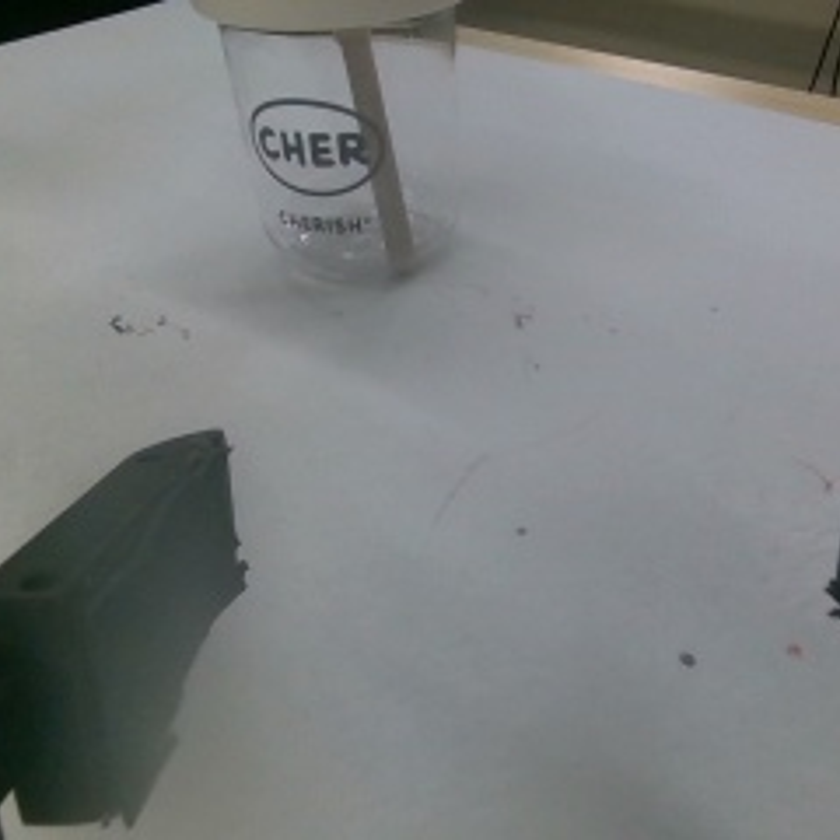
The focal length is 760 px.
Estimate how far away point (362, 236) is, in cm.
24.6
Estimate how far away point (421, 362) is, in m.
0.228
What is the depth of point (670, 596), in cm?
16.4
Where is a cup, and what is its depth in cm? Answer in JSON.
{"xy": [337, 61], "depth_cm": 20.7}
